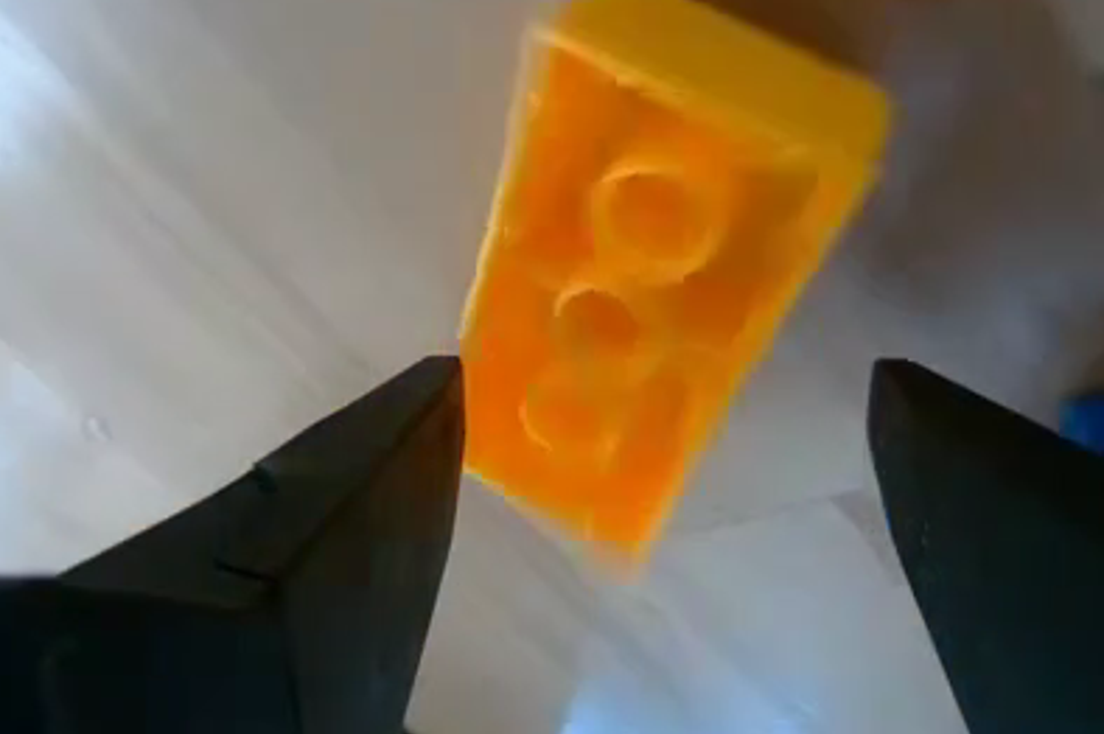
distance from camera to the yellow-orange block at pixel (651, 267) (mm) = 89
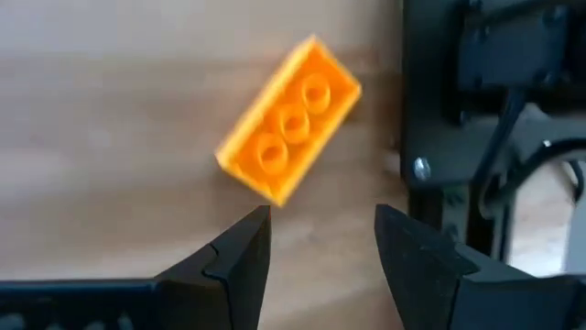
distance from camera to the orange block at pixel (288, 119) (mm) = 128
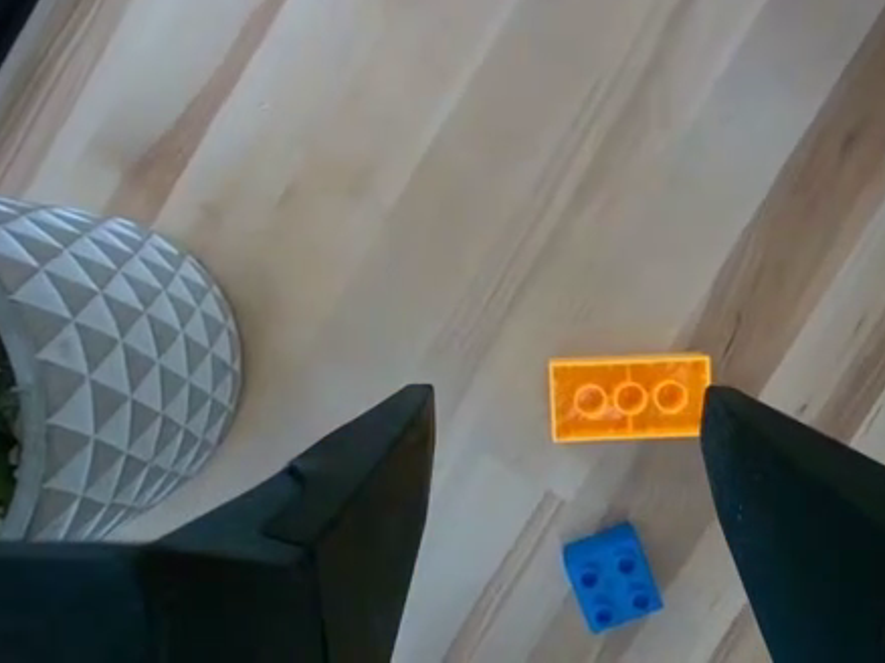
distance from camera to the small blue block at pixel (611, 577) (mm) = 263
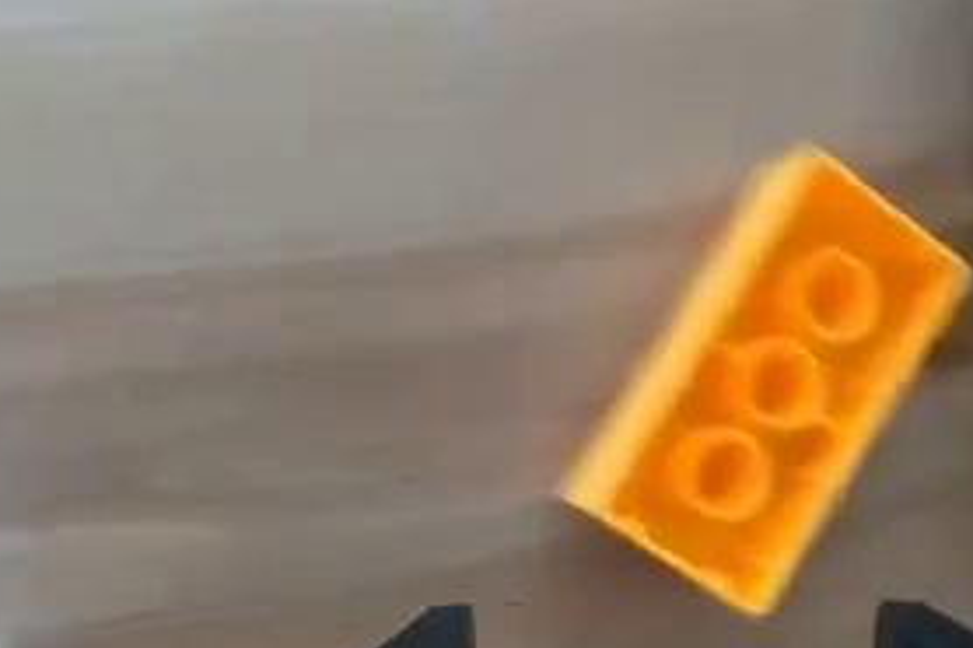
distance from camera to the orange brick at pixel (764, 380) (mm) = 173
